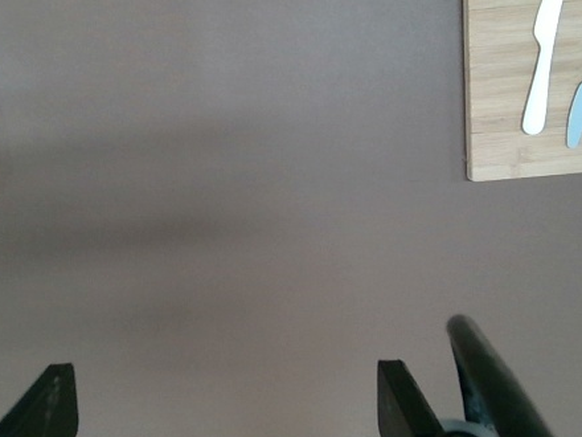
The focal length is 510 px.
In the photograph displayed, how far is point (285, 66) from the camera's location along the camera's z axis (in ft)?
1.843

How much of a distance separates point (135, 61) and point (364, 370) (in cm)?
46.6

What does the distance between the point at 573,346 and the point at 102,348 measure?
1.931 feet

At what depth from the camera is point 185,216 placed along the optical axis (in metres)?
0.604

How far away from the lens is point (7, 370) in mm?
653

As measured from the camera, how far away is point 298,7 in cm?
54.5

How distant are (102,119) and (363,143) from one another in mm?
300

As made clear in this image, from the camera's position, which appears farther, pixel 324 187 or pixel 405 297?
pixel 405 297

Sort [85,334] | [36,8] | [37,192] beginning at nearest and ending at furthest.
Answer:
[36,8]
[37,192]
[85,334]

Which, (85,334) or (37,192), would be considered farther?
(85,334)

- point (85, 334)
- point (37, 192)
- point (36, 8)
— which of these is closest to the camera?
point (36, 8)

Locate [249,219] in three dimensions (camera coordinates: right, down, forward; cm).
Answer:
(-5.0, 0.0, 60.7)

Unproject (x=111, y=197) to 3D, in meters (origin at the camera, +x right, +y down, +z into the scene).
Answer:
(-0.213, -0.024, 0.596)

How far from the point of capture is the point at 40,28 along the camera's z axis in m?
0.540

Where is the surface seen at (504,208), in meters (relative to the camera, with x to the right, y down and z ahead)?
(0.249, -0.012, 0.613)

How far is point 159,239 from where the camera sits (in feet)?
2.004

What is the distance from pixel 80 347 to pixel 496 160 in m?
0.553

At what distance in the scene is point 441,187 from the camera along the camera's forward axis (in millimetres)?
604

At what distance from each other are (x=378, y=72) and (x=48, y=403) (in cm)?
51.0

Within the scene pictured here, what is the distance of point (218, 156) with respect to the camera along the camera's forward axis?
0.586m

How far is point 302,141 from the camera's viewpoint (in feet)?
1.919

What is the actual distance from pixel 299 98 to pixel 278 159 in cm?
7.3

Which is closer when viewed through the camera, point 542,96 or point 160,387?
point 542,96
